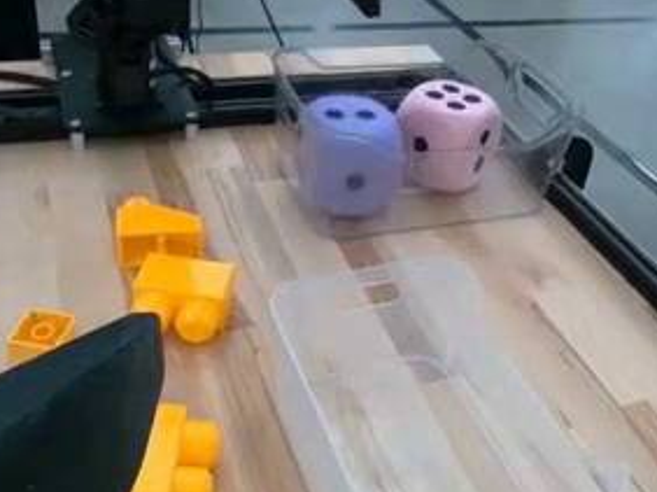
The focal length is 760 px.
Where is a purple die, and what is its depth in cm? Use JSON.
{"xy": [350, 148], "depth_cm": 62.6}
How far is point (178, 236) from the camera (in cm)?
57.3
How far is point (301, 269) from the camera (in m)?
0.61
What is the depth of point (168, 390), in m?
0.49
